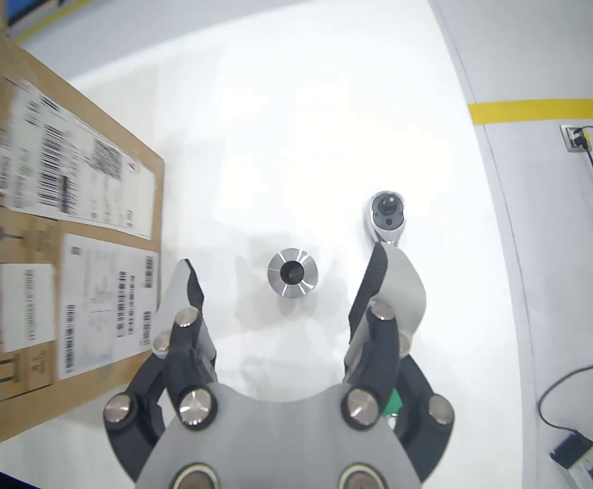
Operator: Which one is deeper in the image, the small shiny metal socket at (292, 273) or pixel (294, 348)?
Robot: I think pixel (294, 348).
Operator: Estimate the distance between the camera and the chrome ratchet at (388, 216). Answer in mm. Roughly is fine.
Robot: 194 millimeters.
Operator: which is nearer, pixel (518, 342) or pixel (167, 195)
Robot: It looks like pixel (518, 342) is nearer.
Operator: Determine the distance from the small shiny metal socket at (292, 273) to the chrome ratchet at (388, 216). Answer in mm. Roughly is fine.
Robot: 98 millimeters or so.
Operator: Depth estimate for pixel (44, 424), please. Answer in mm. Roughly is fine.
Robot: Pixel (44, 424) sits about 260 millimeters away.
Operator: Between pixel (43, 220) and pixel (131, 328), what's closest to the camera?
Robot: Pixel (43, 220) is nearer.
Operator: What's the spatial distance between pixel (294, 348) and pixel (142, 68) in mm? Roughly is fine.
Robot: About 408 millimeters, straight-line.
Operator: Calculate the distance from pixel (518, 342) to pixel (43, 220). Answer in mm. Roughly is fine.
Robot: Roughly 386 millimeters in a straight line.
